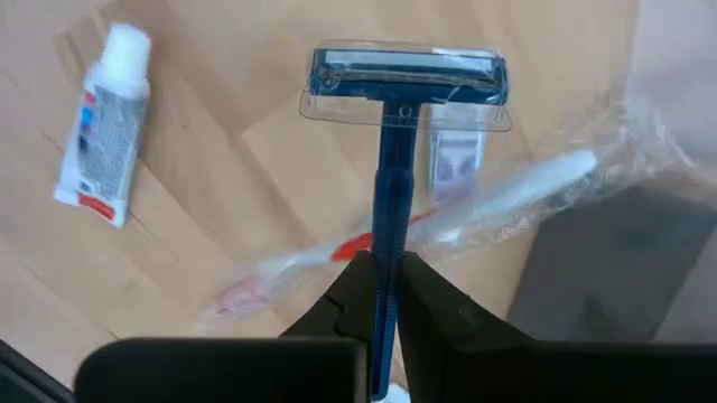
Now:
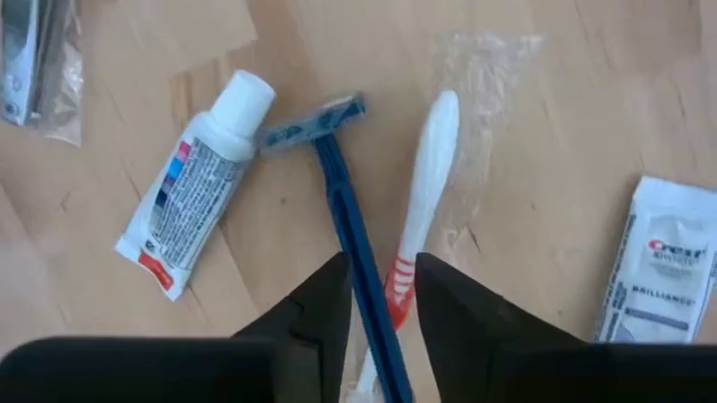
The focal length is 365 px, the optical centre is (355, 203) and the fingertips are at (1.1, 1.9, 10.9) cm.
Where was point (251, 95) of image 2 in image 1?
[133, 43]
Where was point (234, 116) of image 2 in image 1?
[124, 63]
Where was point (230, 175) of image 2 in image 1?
[134, 113]
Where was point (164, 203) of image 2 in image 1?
[86, 149]
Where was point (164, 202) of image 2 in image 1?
[86, 148]
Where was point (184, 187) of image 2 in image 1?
[100, 132]
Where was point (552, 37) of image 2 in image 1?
out of view
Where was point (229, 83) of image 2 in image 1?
[108, 35]
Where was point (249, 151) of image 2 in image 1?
[147, 90]
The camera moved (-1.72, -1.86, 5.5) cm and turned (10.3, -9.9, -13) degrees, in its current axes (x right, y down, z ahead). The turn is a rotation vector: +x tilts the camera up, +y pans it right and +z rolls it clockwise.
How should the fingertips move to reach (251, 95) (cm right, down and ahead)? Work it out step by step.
Same point in image 1: (133, 43)
Lens distortion: small
Without the rotation = (133, 43) rotated by (-10.3, 9.9, 13) degrees = (251, 92)
Shift in y = 92 - 95 = -3 px, too small to triangulate
Depth by eye: about 12.7 cm
Right of the camera = (x - centre x) * depth / focal length = (251 - 355) * 12.7 / 365 = -3.6 cm
Down from the camera = (y - centre y) * depth / focal length = (95 - 203) * 12.7 / 365 = -3.8 cm
Offset = (right, down, depth) - fingertips = (-3.6, -3.8, 12.7) - (1.1, 1.9, 10.9) = (-4.7, -5.7, 1.8) cm
Between the fingers? no
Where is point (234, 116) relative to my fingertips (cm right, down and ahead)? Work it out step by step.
Same point in image 1: (124, 63)
Lens distortion: small
Without the rotation = (124, 63) rotated by (-10.3, 9.9, 13) degrees = (239, 107)
Shift in y = 107 - 116 = -9 px, too small to triangulate
Depth by eye: about 12.7 cm
Right of the camera = (x - centre x) * depth / focal length = (234 - 355) * 12.7 / 365 = -4.2 cm
Down from the camera = (y - centre y) * depth / focal length = (116 - 203) * 12.7 / 365 = -3.0 cm
Offset = (right, down, depth) - fingertips = (-4.2, -3.0, 12.7) - (1.1, 1.9, 10.9) = (-5.3, -4.9, 1.8) cm
Between the fingers? no
